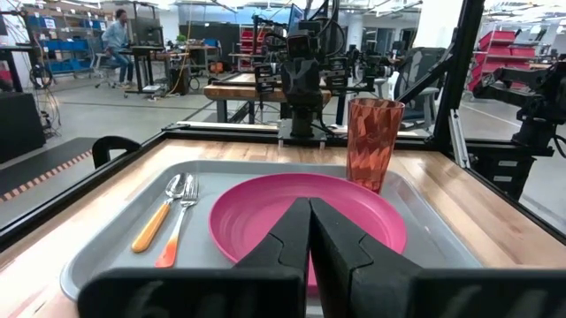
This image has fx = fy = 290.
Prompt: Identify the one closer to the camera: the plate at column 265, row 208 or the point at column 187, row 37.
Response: The plate at column 265, row 208.

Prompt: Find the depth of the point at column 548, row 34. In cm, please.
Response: 461.8 cm.

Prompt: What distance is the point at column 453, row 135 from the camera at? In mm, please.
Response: 689 mm.

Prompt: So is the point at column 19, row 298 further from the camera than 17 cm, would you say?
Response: Yes.

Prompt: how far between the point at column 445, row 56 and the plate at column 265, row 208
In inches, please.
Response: 22.0 in.

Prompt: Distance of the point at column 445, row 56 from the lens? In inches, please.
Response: 26.1 in.

